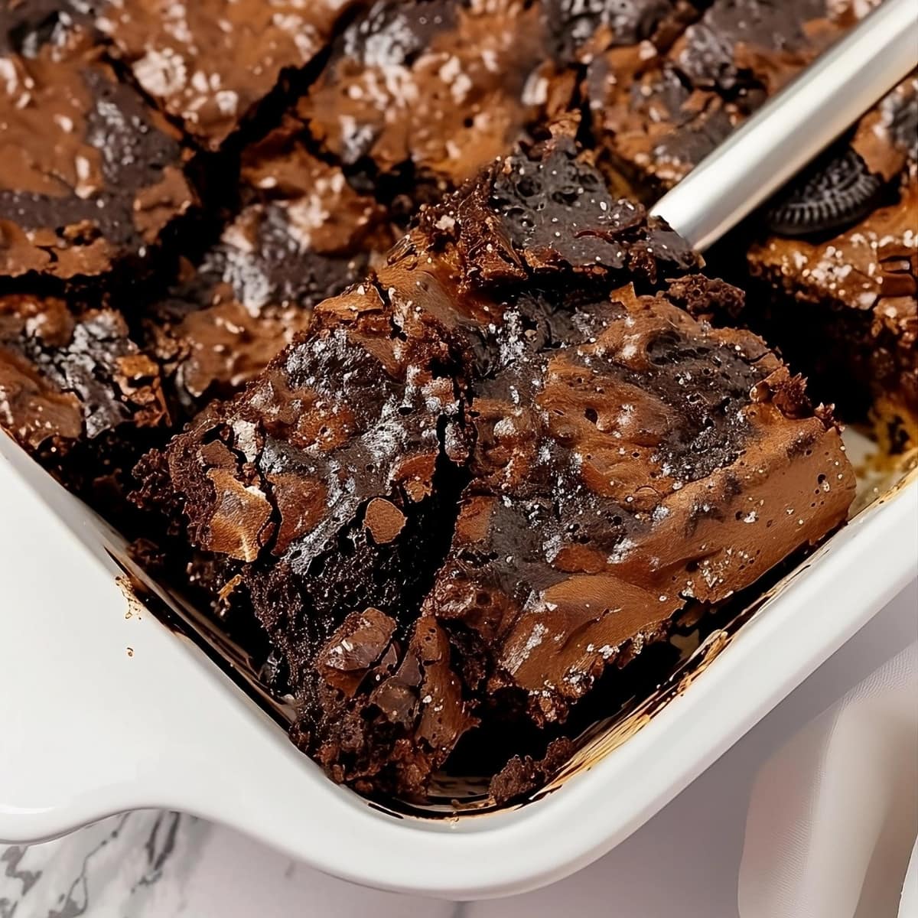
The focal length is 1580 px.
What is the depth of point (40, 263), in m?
0.36
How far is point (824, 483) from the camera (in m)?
0.32
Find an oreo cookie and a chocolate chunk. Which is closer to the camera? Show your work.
Oreo cookie: at (825, 196), depth ≈ 37.1 cm
Chocolate chunk: at (528, 772), depth ≈ 30.5 cm
Compare the depths: 30.5 < 37.1
Closer to the camera: chocolate chunk
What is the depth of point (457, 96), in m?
0.38
